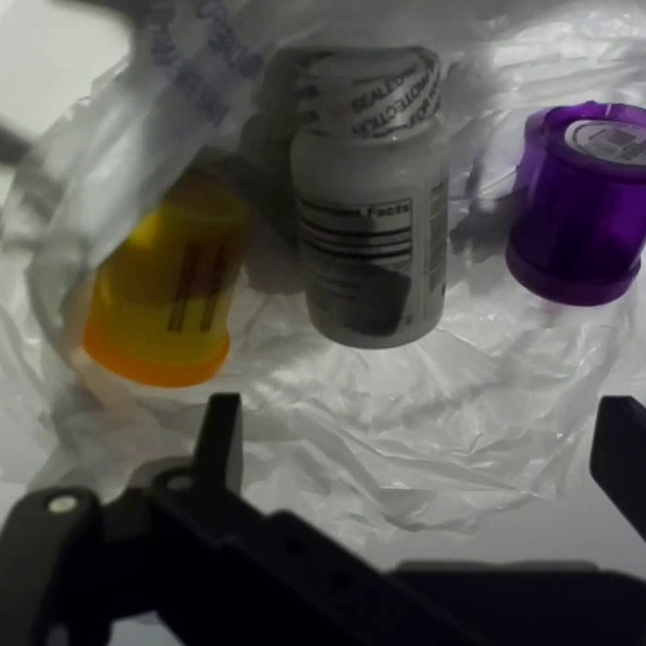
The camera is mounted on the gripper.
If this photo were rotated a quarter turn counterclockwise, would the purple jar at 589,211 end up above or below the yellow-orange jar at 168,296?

above

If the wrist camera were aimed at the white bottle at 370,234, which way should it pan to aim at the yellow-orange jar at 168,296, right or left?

left

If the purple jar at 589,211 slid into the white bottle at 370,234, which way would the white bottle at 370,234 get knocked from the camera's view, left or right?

left

